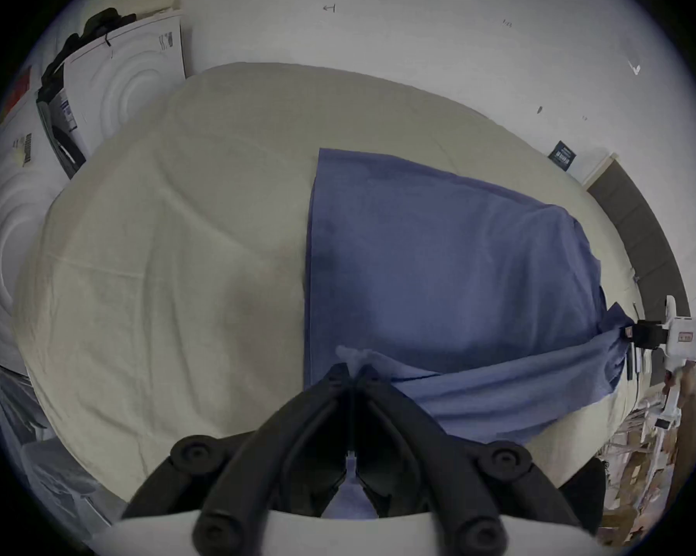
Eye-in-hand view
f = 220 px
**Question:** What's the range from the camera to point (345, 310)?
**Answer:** about 179 mm

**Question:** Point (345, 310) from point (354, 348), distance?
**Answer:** about 32 mm

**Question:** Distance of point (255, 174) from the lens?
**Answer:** about 231 mm

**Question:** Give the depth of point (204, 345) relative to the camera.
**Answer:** about 148 mm

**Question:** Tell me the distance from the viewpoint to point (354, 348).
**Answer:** about 165 mm

